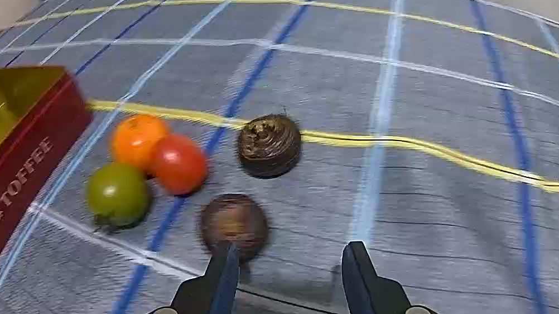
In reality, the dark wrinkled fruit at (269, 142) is 3.6 centimeters wide.
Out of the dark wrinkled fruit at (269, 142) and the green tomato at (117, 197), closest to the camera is the green tomato.
